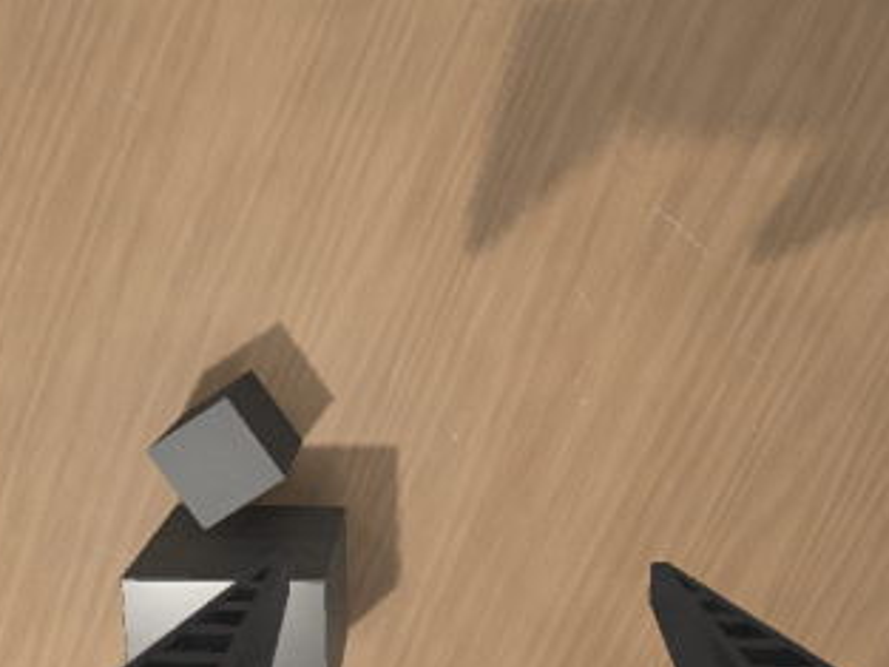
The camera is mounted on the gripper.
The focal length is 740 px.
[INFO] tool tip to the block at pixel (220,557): 0.089 m.
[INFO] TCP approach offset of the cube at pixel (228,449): 0.061 m.
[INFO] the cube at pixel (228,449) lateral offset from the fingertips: Left: 0.059 m.
